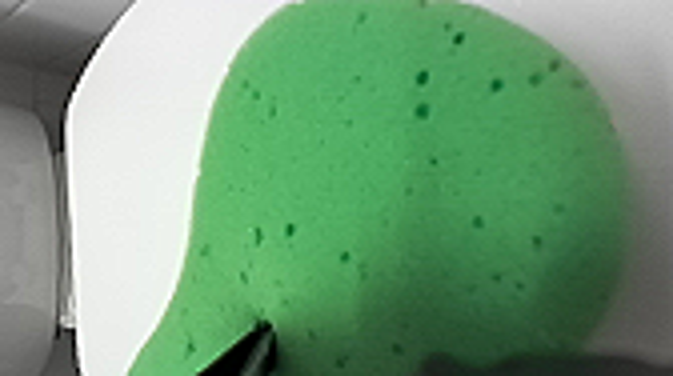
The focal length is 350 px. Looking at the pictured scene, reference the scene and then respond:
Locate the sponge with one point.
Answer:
[422, 202]

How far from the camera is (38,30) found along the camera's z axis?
1.496 ft

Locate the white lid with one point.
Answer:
(150, 150)

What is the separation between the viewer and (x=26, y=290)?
0.31 m

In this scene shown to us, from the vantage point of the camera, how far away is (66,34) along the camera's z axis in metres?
0.46

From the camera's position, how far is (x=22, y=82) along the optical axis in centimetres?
58.5

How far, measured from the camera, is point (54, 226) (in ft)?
1.08
